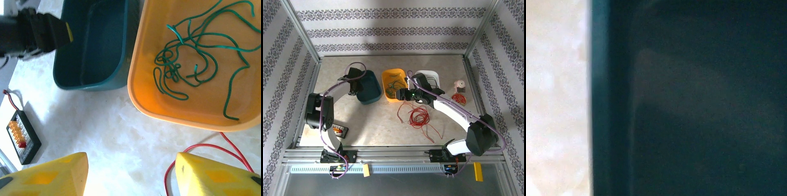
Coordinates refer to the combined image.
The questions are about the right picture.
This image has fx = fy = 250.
### Tell me how far into the scene pixel [698, 13] sits, measured from the camera. No need to be exact.
146 mm

### If I'm looking through this camera, how far away is pixel [588, 108]? No need to be exact.
138 mm

### At what distance from the camera does pixel [575, 51] appear? No need to be exact.
139 mm

### Find the real distance, not the image one, between pixel [755, 30] and pixel [698, 13]. No need to be exact.
34 mm

### Are the camera and pixel [713, 79] separated by more than 80 mm?
yes

### How far is pixel [738, 107] from me, looking through this camera? No need to be exact.
145 mm

### How far off is pixel [624, 77] from whoever took this picture? No need to be exact.
135 mm

